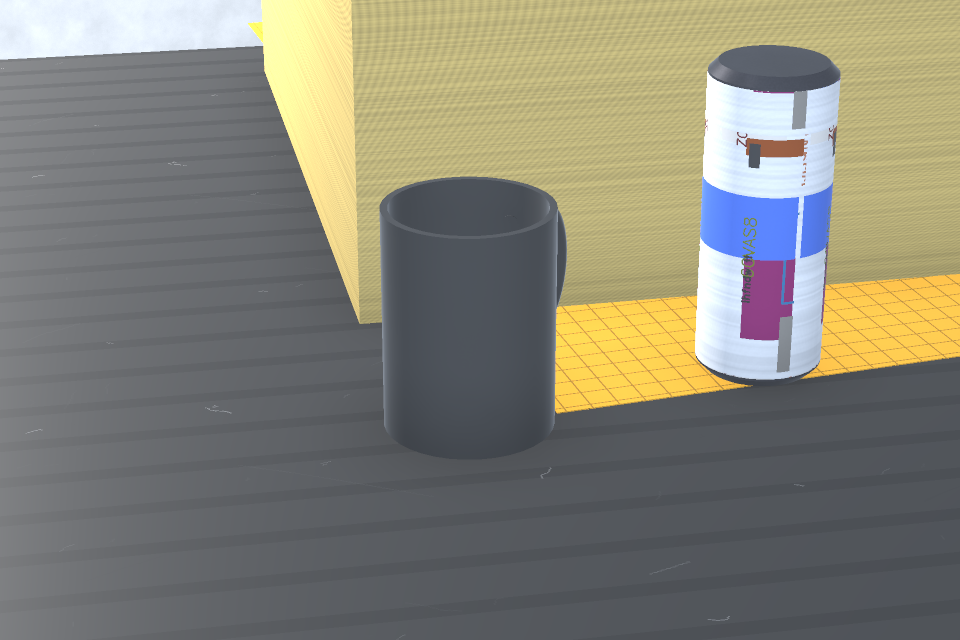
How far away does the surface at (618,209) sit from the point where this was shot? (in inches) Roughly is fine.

36

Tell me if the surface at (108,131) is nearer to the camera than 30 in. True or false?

False

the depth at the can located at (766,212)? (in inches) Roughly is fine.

32

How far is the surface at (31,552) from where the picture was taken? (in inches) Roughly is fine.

29

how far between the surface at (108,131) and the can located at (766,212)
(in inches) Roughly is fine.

19

